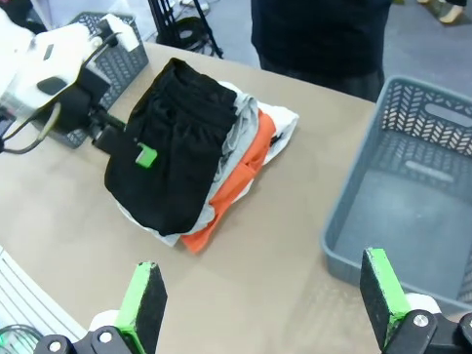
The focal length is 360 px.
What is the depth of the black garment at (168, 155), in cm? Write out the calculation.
Physical span: about 22.3 cm
Endpoints: (138, 221), (206, 76)
Apparent span = sqrt((206 - 138)^2 + (221 - 76)^2) = 160 px
Depth = focal length * physical span / apparent span = 360 * 22.3 / 160 = 50.2 cm
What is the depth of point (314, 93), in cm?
67.4
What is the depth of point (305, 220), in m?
0.544
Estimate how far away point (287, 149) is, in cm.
61.2
